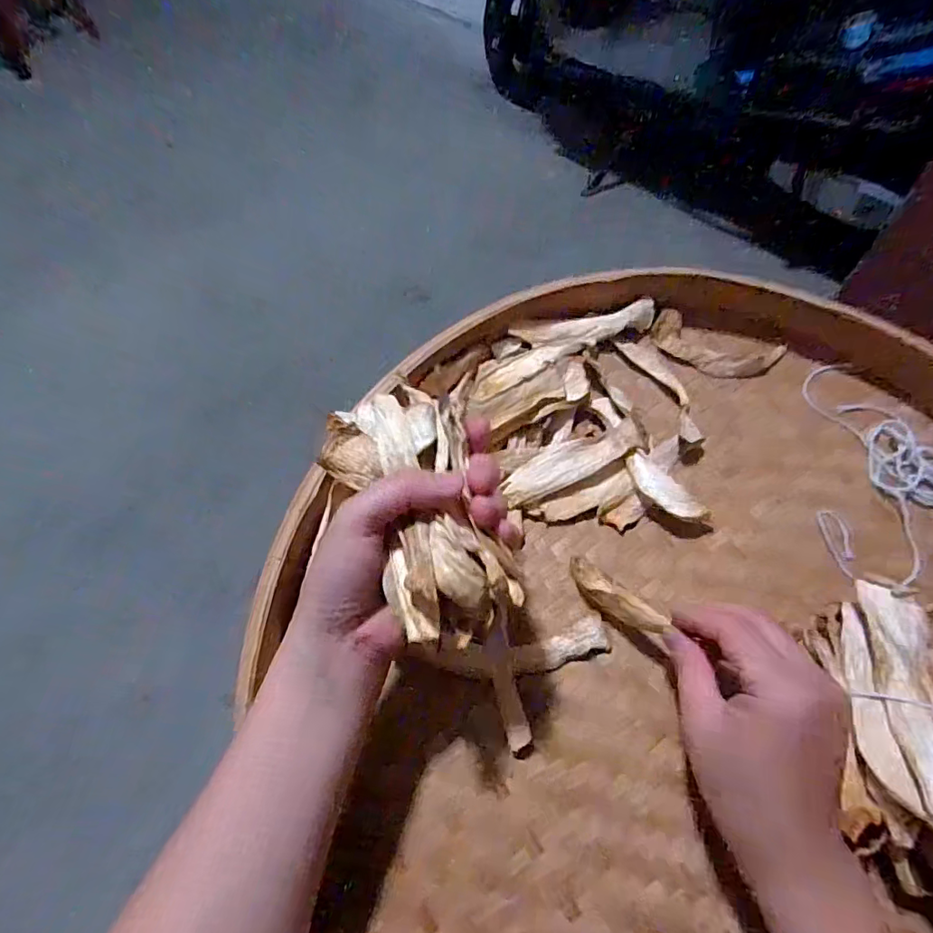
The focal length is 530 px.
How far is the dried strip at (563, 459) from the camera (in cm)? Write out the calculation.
Endpoints: (504, 495), (638, 430)
Physical span ≈ 11.1 cm
Apparent span = √((638 − 504)² + (495 − 430)²) = 149 px
Distance from the camera = focal length × physical span / apparent span = 530 × 11.1 / 149 = 39.5 cm
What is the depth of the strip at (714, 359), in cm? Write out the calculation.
Endpoints: (651, 327), (773, 366)
Physical span ≈ 10.6 cm
Apparent span = √((773 − 651)² + (366 − 327)²) = 128 px
Distance from the camera = focal length × physical span / apparent span = 530 × 10.6 / 128 = 43.9 cm
